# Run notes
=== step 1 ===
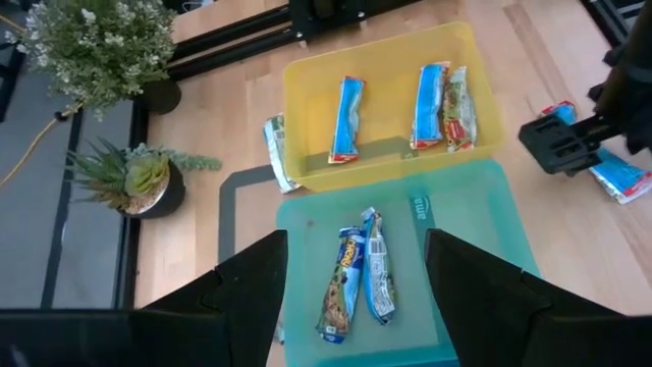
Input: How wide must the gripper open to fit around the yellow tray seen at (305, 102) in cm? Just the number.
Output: 26.0
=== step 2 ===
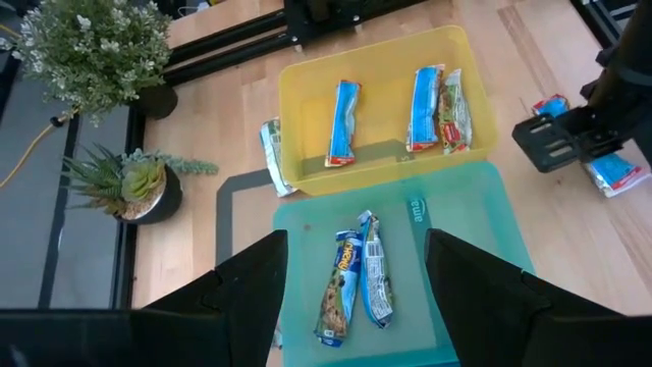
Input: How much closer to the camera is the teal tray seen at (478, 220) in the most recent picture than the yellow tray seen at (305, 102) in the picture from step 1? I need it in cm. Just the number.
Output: 11.3
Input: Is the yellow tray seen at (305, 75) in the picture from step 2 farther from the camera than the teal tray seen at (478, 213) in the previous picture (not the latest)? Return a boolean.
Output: true
